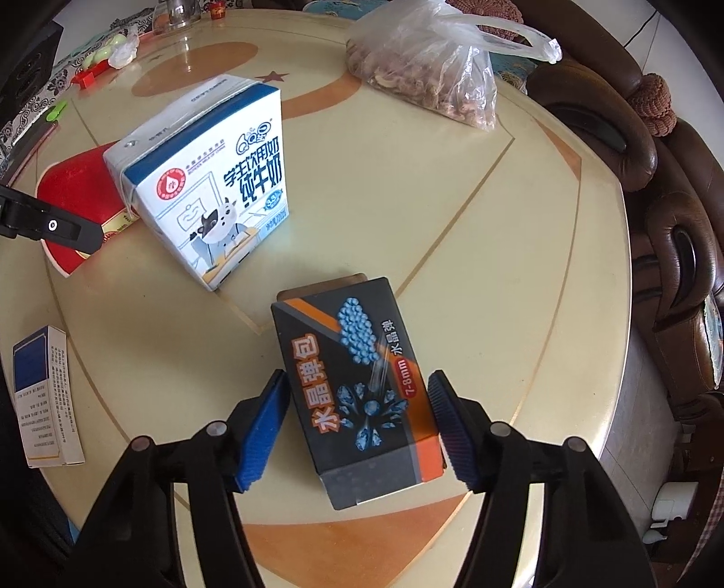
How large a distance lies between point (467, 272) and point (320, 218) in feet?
0.314

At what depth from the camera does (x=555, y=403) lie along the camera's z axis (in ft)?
0.467

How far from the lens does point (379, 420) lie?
0.326 ft

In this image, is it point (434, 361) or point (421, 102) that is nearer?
point (434, 361)

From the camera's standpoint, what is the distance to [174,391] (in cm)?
11.4

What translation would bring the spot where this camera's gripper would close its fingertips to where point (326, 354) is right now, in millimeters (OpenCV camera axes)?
(-14, -17, -22)

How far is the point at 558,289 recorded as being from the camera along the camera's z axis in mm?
173

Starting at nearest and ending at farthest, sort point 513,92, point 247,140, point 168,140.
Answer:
point 168,140, point 247,140, point 513,92

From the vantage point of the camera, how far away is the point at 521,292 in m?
0.165

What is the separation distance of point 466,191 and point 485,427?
6.82 inches

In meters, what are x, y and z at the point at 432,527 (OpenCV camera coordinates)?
(0.039, 0.118, 0.109)

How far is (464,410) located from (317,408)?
0.175 feet

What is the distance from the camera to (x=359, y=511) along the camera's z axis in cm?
10.9

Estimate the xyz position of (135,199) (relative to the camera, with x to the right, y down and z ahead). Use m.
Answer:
(-0.071, -0.034, 0.062)

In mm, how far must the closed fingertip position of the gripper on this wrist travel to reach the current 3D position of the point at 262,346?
51

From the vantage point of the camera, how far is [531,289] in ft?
0.550

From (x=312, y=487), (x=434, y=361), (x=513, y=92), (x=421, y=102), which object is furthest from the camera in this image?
(x=513, y=92)

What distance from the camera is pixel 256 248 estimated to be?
0.479 feet

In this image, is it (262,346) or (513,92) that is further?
(513,92)

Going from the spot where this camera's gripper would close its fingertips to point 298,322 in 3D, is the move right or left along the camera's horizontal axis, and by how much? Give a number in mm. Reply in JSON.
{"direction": "left", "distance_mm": 25}

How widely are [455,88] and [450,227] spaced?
0.521 ft

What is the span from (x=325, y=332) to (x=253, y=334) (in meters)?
0.044

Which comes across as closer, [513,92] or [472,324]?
[472,324]

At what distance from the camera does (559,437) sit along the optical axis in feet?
0.442

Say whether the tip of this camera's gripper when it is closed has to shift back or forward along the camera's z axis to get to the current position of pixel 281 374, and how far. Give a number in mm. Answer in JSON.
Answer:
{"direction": "back", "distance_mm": 19}

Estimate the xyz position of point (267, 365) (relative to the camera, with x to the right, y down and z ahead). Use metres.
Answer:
(-0.044, 0.029, 0.127)
